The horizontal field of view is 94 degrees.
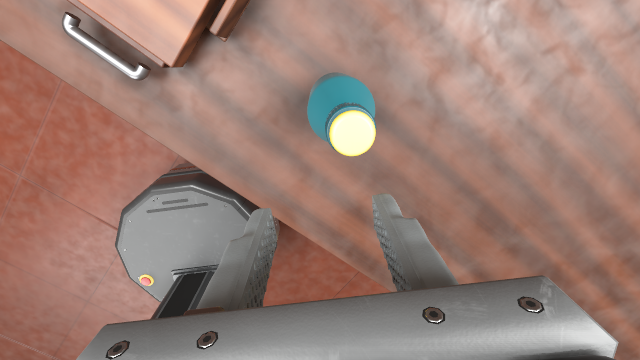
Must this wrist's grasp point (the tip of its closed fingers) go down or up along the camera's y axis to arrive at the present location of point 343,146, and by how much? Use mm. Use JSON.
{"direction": "up", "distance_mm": 39}

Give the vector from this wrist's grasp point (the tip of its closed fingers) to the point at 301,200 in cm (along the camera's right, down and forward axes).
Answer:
(-2.5, 0.5, 20.5)

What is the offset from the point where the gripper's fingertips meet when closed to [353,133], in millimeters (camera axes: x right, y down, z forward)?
(17, -46, 3)

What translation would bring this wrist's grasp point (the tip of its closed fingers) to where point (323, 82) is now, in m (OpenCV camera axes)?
(0.001, -0.096, 0.071)

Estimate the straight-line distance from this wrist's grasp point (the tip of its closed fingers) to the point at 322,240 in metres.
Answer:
0.234

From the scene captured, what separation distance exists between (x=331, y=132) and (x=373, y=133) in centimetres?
2.3

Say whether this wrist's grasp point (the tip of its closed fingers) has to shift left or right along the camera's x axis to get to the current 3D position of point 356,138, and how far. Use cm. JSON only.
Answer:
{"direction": "right", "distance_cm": 1.9}

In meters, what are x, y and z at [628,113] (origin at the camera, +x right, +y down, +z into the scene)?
(0.343, -0.074, 0.333)

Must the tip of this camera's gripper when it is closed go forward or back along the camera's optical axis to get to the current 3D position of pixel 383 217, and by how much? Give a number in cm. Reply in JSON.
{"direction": "back", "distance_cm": 2.9}

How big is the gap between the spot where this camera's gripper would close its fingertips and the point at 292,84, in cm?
19.9

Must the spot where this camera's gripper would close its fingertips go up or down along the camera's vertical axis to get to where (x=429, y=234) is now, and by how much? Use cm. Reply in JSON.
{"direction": "down", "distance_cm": 5.0}

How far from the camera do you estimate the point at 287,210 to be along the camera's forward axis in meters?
0.372

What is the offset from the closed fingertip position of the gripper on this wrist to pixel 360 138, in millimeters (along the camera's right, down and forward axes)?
(21, -43, 5)

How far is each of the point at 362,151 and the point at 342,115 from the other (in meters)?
0.023

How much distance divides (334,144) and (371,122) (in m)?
0.024

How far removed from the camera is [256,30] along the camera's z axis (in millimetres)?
298

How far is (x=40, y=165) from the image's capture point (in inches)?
45.26

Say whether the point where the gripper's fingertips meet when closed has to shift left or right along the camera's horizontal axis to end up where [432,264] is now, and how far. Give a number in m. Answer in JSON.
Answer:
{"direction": "right", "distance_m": 0.035}

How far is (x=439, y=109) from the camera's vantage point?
12.95 inches

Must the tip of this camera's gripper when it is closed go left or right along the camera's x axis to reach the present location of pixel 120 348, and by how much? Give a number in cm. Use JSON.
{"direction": "left", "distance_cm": 4.7}
